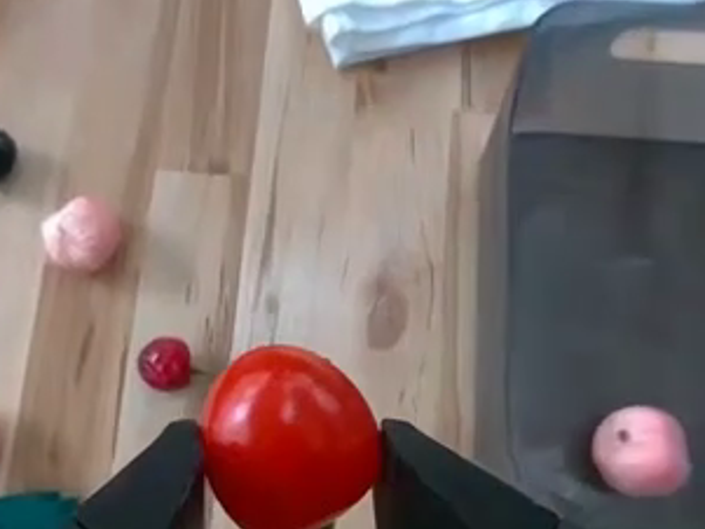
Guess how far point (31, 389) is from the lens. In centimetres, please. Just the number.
31
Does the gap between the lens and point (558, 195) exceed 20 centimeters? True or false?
true
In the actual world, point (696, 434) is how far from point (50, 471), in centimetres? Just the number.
27
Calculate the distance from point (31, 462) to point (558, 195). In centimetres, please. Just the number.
26
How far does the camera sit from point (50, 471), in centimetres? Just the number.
30
